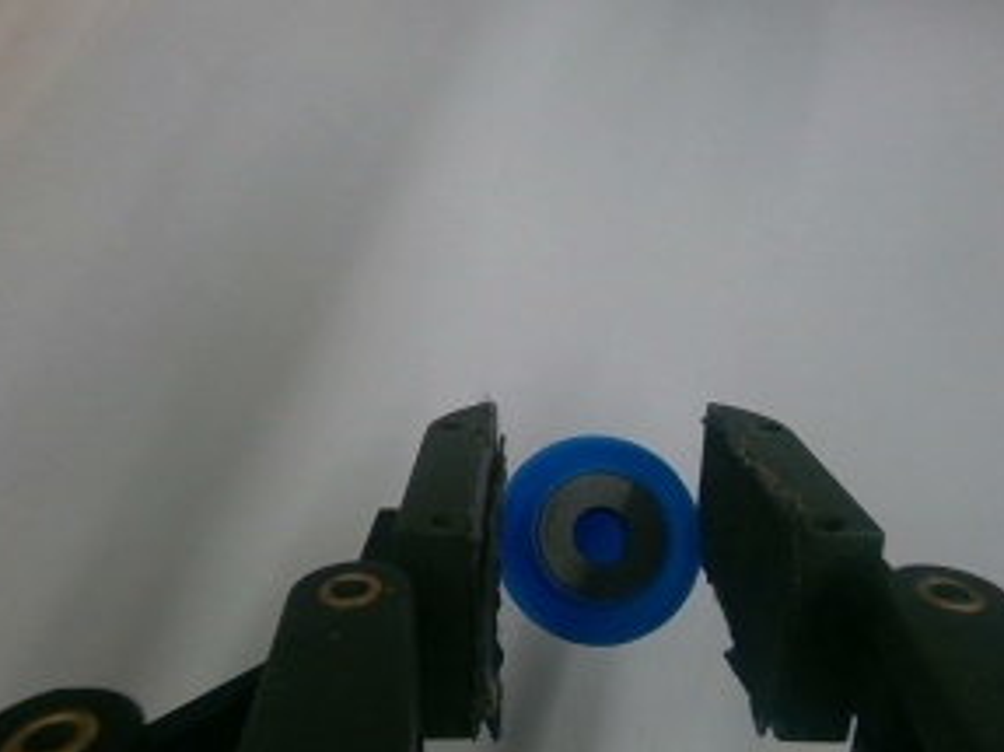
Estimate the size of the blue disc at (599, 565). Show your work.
Physical span ≈ 2.4 cm
Edge pixels: (599, 438), (599, 645)
Span in pixels = 645 − 438 = 207 px
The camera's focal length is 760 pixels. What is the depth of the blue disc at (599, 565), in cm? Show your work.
Distance from the camera = focal length × physical span / span in pixels = 760 × 2.4 / 207 = 8.8 cm
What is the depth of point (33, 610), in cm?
13.3
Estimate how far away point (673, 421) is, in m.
0.16
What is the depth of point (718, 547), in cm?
9.5
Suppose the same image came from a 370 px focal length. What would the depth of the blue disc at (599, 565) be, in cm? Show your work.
Distance from the camera = focal length × physical span / span in pixels = 370 × 2.4 / 207 = 4.3 cm
